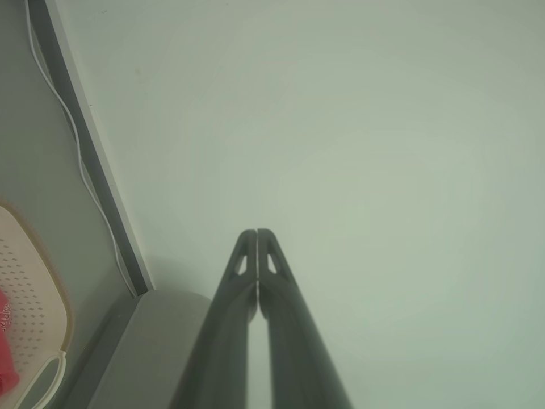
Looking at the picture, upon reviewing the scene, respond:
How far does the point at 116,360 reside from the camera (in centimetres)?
56.7

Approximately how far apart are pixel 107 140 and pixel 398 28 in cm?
70.8

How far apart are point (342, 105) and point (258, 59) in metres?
0.199

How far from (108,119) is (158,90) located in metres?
0.161

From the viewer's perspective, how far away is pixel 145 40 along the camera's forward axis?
57.0cm

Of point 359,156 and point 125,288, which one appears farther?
point 125,288

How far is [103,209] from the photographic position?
2.419 ft

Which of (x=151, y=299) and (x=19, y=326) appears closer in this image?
(x=19, y=326)

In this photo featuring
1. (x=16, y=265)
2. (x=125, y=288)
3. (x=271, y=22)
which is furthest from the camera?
(x=125, y=288)

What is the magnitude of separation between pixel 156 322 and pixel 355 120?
64.2 cm

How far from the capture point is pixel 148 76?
0.612 m

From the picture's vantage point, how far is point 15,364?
37.8cm

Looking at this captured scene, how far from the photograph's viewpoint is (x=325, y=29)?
1.750ft

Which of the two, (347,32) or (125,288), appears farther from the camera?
(125,288)

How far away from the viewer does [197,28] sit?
0.552 meters

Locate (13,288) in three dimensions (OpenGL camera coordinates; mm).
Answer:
(-419, -136, -420)

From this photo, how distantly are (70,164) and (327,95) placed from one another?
2.000ft

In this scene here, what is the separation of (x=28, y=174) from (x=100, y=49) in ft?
1.029

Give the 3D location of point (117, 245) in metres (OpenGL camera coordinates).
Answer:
(-0.447, -0.120, -0.782)

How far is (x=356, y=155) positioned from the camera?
60.4 cm

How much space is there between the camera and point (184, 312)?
0.677 meters

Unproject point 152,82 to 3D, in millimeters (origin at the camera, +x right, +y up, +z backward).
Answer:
(-278, 282, -620)

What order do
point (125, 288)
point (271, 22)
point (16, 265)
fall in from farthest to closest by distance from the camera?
1. point (125, 288)
2. point (271, 22)
3. point (16, 265)
